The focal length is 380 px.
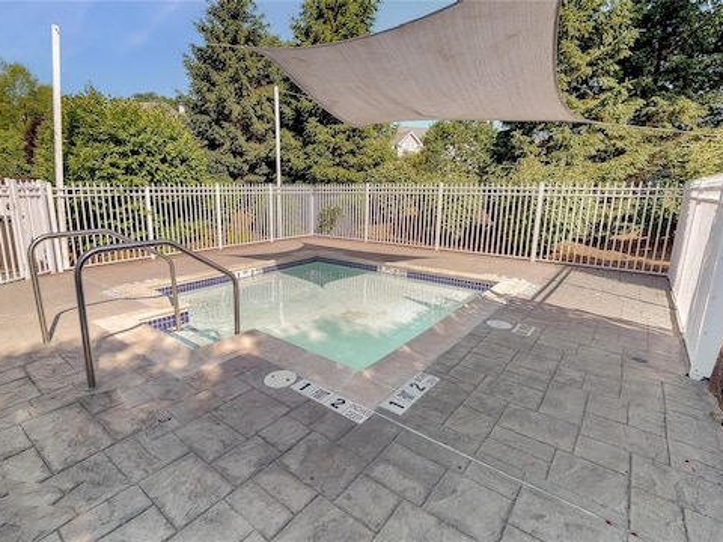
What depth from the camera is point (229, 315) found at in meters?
5.41

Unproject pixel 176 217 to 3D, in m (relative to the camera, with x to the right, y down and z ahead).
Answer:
(-4.01, -1.16, 7.88)

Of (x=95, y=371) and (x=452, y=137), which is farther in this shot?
(x=452, y=137)

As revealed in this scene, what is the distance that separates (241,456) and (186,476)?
290 mm

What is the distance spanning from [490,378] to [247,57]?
633 inches

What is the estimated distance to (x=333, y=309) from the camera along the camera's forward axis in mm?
5894

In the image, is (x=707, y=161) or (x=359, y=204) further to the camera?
(x=359, y=204)

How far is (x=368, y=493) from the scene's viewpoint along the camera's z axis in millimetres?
1845

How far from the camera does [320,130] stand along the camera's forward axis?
14.8m

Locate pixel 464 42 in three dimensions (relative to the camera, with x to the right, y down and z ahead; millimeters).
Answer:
(1037, -2365, 4142)

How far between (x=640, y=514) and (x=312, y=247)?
8489 mm

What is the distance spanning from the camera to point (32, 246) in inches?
116

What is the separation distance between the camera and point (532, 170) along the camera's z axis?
404 inches

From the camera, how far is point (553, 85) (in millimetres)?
4629

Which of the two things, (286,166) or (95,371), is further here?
(286,166)

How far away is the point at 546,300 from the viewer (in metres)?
5.38

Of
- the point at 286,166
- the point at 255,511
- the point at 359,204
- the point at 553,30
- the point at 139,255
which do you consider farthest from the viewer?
the point at 286,166

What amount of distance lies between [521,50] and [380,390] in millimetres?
3659

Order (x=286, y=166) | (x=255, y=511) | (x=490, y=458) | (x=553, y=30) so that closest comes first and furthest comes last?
(x=255, y=511)
(x=490, y=458)
(x=553, y=30)
(x=286, y=166)

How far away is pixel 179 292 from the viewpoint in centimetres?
579

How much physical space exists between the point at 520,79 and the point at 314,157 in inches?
438

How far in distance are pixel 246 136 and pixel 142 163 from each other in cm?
856

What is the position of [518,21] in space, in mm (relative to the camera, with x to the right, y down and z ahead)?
(1408, -2282, 3720)
